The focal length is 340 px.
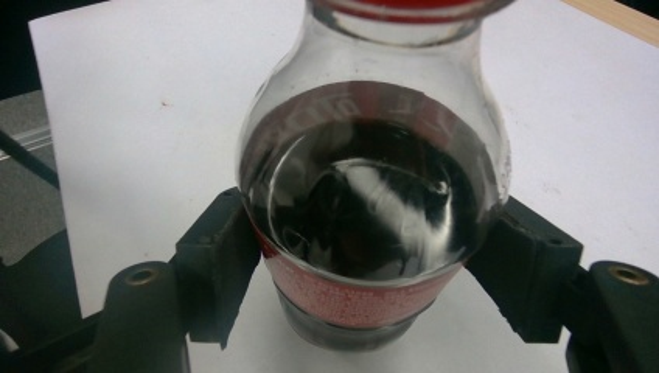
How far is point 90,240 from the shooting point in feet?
0.67

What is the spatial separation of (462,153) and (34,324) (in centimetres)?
34.3

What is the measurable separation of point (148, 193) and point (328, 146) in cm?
19.2

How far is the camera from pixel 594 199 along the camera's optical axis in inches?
8.38

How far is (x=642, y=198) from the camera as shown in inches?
8.34

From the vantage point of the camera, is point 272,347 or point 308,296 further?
point 272,347

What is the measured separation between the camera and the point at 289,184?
0.249ft

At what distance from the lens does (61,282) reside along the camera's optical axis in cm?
28.6

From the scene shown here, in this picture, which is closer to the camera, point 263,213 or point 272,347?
point 263,213

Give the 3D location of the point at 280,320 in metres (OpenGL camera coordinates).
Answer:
(-0.025, -0.070, -0.177)

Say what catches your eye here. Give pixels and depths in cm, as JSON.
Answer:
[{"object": "cola bottle", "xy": [373, 193], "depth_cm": 7.2}]

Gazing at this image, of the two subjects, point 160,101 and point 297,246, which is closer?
point 297,246

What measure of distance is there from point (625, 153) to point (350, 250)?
0.860ft

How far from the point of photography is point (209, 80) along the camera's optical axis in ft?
0.94

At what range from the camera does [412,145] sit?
0.07 metres

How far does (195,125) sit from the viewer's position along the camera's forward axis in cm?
25.8

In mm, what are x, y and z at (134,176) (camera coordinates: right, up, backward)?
(-134, 8, -232)

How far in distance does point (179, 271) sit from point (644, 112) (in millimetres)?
337
